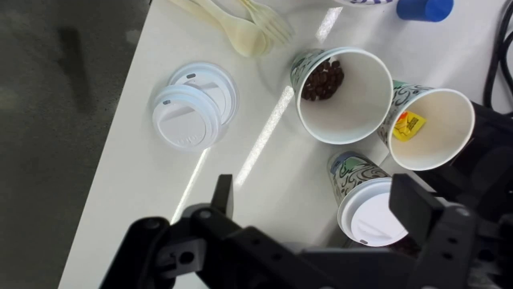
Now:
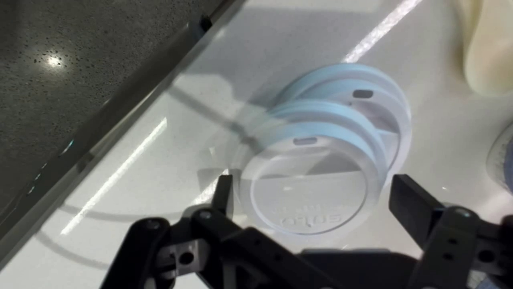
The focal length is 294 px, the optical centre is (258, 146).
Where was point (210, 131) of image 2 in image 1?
[144, 108]
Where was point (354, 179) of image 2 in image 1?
[196, 109]
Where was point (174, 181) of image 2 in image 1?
[140, 134]
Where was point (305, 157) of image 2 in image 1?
[172, 106]
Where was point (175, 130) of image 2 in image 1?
[131, 112]
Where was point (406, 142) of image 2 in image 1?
[222, 88]
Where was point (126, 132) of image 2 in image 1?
[113, 118]
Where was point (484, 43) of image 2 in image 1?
[232, 35]
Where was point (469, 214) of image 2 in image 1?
on the gripper
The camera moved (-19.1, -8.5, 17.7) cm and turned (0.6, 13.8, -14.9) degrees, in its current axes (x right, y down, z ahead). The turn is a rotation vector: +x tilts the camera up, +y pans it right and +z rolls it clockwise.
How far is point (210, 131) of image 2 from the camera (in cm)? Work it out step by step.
In image 1: (144, 108)
Lens distortion: small
With the camera's turn undone = (144, 108) rotated by (-0.6, -13.8, 14.9) degrees = (69, 65)
Disparity in x = 69 - 210 = -141 px
Pixels from centre = 69 - 258 = -189 px
Depth = (focal length * move right - pixels from centre * move ahead) / disparity = (294 * (-19.1) - (-189) * 17.7) / (-141) = (-5615.4 - (-3345.3)) / (-141) = -2270.1 / (-141) = 16.1 cm
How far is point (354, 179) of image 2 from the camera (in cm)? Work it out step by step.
In image 1: (196, 109)
Lens distortion: small
With the camera's turn undone = (196, 109) rotated by (-0.6, -13.8, 14.9) degrees = (130, 84)
Disparity in x = 130 - 354 = -224 px
Pixels from centre = 130 - 258 = -128 px
Depth = (focal length * move right - pixels from centre * move ahead) / disparity = (294 * (-19.1) - (-128) * 17.7) / (-224) = (-5615.4 - (-2265.6)) / (-224) = -3349.8 / (-224) = 15.0 cm
